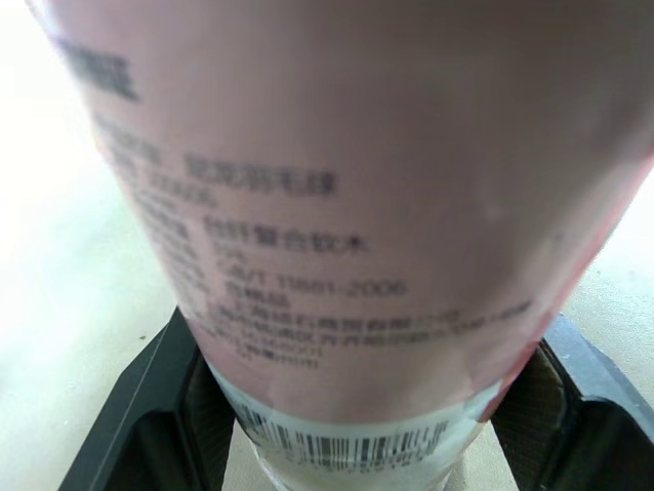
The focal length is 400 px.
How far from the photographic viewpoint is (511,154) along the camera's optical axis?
4.1 centimetres

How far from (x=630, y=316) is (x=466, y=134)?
106mm

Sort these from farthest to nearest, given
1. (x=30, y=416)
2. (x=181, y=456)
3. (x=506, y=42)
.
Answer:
(x=30, y=416)
(x=181, y=456)
(x=506, y=42)

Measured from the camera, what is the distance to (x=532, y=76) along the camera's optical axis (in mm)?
37

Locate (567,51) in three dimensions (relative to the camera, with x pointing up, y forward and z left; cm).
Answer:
(1.8, 3.6, -2.2)

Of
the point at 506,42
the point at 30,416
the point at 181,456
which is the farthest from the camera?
the point at 30,416

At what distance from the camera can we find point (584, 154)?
4.2 cm

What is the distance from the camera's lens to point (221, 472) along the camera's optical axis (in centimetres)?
6.8

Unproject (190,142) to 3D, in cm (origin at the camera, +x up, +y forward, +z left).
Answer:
(1.1, 4.3, 1.5)

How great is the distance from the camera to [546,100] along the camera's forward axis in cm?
3.8

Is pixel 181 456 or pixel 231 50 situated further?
pixel 181 456

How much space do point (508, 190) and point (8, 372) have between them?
0.133 metres

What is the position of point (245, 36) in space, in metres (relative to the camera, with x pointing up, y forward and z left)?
(0.019, 0.036, 0.007)

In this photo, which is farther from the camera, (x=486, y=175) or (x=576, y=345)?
(x=576, y=345)

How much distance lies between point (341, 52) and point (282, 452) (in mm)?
59

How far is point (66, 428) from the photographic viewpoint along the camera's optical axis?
3.93 inches

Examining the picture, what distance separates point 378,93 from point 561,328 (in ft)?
0.177

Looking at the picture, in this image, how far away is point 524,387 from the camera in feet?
0.218

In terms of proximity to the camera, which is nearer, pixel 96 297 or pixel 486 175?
pixel 486 175

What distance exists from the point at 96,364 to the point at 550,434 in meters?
0.110

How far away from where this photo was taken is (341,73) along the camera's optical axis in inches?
1.44

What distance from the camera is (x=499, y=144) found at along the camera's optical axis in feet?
0.132

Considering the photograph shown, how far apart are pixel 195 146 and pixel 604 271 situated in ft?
0.421
